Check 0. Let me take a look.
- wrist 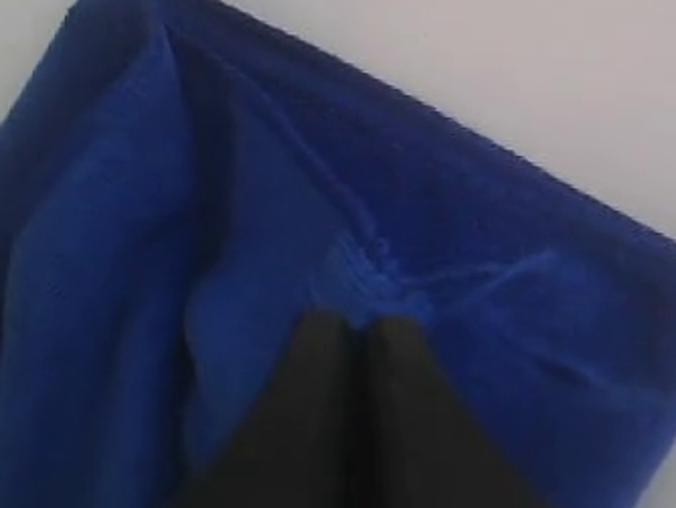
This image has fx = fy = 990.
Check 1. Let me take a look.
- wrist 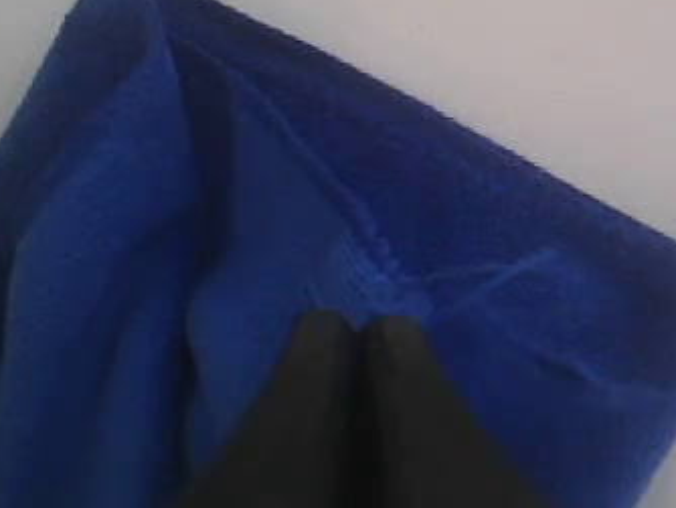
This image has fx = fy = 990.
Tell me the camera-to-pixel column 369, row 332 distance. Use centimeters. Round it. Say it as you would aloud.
eleven centimetres
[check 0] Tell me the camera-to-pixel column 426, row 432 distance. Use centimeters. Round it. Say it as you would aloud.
nine centimetres
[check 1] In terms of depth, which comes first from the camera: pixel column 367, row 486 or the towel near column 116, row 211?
pixel column 367, row 486
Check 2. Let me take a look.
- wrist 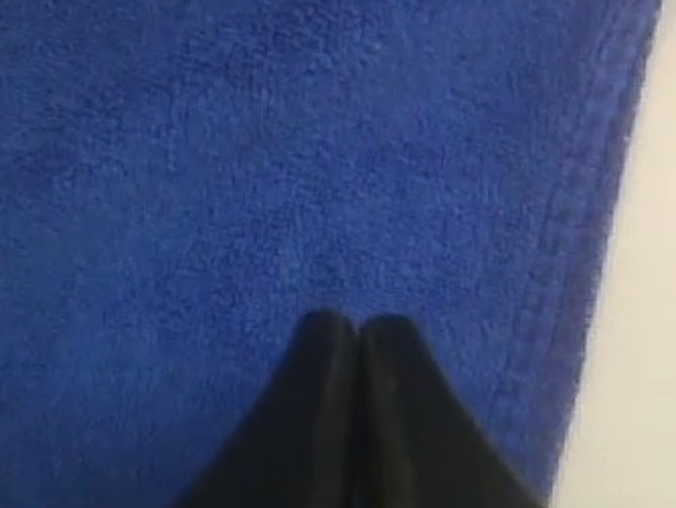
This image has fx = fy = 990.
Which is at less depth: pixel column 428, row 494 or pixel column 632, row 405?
pixel column 428, row 494
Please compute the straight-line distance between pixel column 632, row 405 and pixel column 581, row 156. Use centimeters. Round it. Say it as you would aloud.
four centimetres
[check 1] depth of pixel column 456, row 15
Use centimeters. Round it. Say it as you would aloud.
twenty-two centimetres
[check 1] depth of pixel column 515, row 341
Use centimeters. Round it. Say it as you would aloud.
nineteen centimetres
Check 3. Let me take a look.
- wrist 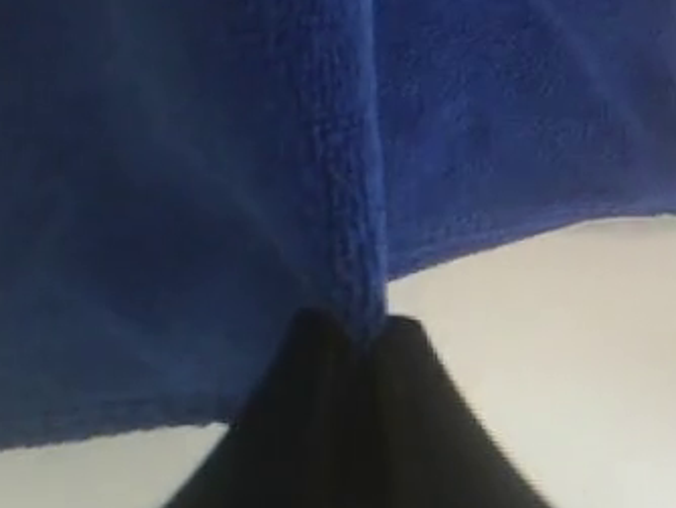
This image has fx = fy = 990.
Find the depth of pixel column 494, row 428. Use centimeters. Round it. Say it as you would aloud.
twenty-seven centimetres
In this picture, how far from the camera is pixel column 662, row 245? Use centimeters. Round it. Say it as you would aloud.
twenty-nine centimetres
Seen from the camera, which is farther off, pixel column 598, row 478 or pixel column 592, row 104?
pixel column 598, row 478
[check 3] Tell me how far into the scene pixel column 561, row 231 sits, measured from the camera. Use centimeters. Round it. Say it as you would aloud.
twenty-seven centimetres
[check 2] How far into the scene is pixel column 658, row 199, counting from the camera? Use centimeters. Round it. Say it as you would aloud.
fifteen centimetres
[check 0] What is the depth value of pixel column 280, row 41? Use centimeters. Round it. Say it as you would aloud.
twenty-two centimetres
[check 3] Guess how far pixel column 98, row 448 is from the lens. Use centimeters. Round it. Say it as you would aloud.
twenty-one centimetres
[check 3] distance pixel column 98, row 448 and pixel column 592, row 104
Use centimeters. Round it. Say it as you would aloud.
fourteen centimetres
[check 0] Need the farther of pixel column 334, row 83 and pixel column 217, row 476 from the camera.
pixel column 334, row 83
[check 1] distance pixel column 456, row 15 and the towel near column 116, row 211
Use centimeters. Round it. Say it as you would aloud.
nine centimetres
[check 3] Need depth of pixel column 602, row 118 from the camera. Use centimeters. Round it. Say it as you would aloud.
twenty-five centimetres
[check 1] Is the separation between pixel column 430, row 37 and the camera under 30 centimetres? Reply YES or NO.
YES
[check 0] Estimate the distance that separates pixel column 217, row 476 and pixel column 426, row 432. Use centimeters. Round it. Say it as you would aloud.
two centimetres
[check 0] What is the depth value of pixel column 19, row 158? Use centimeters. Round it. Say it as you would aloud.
twenty-three centimetres
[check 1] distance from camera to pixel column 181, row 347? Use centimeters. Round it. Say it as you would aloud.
twenty-two centimetres
